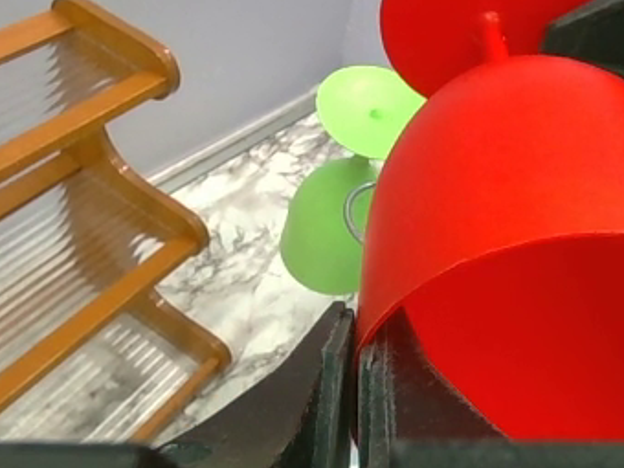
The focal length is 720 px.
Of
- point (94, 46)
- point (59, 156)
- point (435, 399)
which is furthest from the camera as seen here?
point (59, 156)

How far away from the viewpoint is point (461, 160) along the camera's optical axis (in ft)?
0.44

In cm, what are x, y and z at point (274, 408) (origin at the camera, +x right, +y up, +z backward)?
(-0.4, -2.1, -9.0)

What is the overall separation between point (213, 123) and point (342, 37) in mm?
247

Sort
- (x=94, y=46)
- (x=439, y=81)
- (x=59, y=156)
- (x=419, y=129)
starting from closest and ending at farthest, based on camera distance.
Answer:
(x=419, y=129), (x=439, y=81), (x=94, y=46), (x=59, y=156)

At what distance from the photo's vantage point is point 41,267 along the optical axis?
69.3cm

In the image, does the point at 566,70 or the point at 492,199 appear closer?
the point at 492,199

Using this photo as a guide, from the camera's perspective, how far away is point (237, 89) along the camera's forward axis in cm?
89.2

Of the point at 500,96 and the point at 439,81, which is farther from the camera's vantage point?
the point at 439,81

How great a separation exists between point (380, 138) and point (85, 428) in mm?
377

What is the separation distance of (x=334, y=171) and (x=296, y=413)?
41.8cm

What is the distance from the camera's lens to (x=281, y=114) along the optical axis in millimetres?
968

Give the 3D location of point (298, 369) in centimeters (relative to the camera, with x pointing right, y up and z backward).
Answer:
(-0.2, -2.0, -10.5)

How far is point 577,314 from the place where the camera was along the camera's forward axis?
176 mm

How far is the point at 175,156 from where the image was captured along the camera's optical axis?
0.87m

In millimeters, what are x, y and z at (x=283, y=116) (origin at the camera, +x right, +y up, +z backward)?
(-36, 156, -967)

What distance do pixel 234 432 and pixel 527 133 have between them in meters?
0.08

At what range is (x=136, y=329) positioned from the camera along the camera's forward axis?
0.71 metres

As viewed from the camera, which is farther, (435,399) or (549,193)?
(549,193)

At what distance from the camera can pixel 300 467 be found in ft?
0.23

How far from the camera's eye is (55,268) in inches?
27.50

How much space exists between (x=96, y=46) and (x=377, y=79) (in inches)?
7.98
